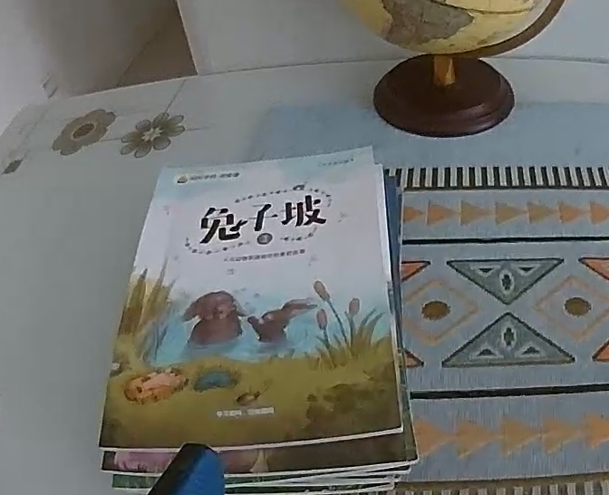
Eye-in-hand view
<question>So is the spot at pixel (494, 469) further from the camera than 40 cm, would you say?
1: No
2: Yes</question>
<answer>1</answer>
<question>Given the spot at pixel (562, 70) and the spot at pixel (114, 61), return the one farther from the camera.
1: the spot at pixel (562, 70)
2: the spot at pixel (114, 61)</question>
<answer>2</answer>
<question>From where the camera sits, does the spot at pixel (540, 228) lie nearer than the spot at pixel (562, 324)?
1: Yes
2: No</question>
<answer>2</answer>
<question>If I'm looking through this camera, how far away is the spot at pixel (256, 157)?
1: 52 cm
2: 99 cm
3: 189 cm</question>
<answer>1</answer>
